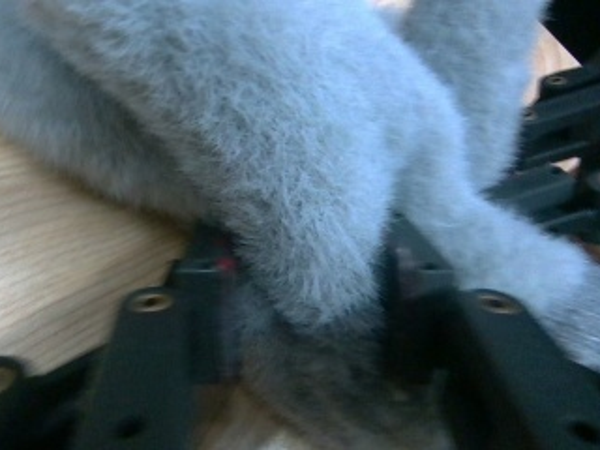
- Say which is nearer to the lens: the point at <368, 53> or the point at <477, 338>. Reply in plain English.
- Of the point at <477, 338> and the point at <368, 53>, the one nearer the lens is the point at <477, 338>.
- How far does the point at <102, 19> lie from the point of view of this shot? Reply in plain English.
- The camera sees the point at <102, 19> at a depth of 7.4cm.
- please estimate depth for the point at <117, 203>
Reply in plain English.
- The point at <117, 203> sits 9.7cm from the camera.
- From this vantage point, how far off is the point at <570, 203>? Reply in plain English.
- In camera coordinates, the point at <570, 203> has a depth of 10.1cm.
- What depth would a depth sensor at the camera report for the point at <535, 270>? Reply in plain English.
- The distance from the camera to the point at <535, 270> is 9.6cm.
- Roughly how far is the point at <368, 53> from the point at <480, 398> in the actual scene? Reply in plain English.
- Straight-line distance, the point at <368, 53> to the point at <480, 398>: 6.9cm.
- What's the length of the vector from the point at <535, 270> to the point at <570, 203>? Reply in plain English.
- Straight-line distance, the point at <535, 270> to the point at <570, 203>: 1.9cm.
